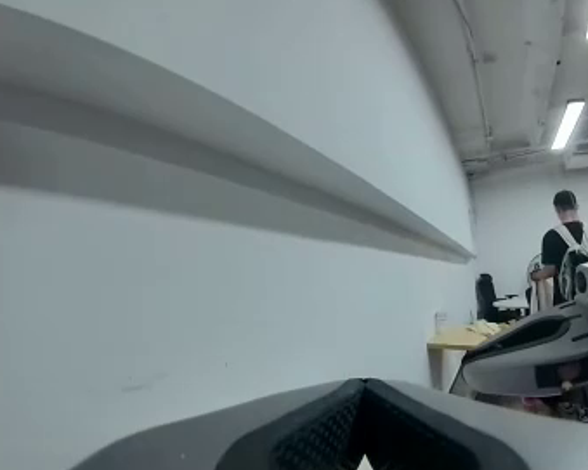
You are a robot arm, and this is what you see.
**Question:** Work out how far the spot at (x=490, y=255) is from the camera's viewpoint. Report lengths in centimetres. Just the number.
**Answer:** 370.5

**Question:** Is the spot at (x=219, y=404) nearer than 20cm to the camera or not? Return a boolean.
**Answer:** false

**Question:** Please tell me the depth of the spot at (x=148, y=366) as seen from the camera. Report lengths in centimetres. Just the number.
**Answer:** 40.2

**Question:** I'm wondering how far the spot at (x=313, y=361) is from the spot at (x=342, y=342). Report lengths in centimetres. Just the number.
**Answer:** 16.3

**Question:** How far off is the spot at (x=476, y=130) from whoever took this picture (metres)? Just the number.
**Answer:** 2.864

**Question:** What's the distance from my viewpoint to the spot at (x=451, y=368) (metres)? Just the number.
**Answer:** 2.015

